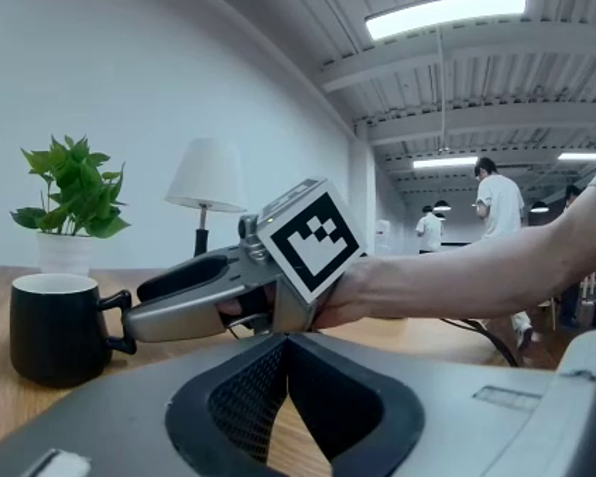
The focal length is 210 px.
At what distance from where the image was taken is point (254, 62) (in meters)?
1.26

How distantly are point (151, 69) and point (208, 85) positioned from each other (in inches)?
13.61

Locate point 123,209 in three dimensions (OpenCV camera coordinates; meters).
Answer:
(-0.749, -0.112, 0.739)

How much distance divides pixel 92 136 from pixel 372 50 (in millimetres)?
2168

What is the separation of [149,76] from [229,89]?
1.715 ft

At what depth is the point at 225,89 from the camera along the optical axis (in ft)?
3.54

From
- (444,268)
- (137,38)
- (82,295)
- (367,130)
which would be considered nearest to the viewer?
(82,295)

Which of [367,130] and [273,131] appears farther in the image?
[367,130]

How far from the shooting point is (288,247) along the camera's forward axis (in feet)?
0.46

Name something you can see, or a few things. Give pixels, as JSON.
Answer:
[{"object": "black cup", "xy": [57, 330]}]

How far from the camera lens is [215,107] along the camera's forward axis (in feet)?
3.41

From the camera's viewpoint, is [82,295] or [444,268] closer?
[82,295]

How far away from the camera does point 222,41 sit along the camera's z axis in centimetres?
100.9

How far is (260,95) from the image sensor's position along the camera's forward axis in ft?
4.38

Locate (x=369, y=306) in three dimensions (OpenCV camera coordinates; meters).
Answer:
(0.065, 0.063, 0.189)

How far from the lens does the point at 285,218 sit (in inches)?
5.41

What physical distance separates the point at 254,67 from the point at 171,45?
671 millimetres

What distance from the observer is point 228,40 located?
104.1 cm
